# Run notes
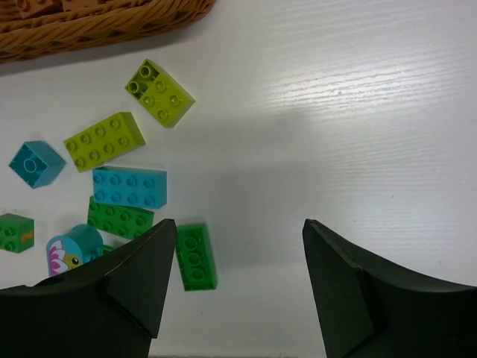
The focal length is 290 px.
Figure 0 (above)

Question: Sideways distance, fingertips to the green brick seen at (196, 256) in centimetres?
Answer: Left: 4.1 cm

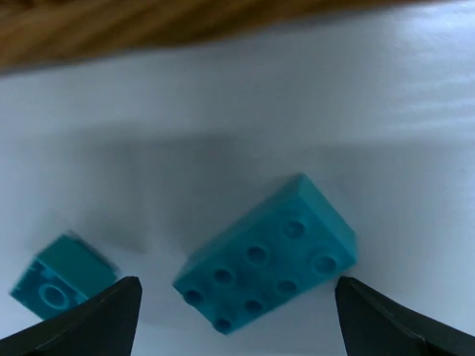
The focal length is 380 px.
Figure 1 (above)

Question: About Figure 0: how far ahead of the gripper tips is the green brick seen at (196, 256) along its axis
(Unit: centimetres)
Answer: 4.7 cm

